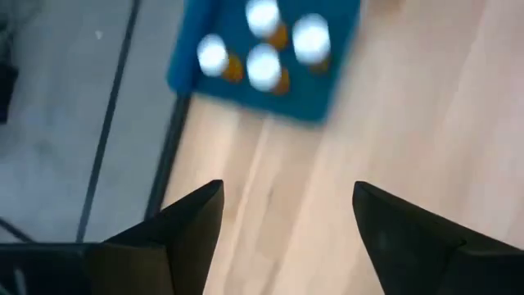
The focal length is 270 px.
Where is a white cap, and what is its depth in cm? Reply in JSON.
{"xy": [214, 61], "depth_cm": 37.3}
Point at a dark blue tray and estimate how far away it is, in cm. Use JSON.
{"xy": [211, 15], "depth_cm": 44.2}
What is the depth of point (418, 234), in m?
0.065
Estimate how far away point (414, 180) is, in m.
0.340
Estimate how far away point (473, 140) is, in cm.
32.1
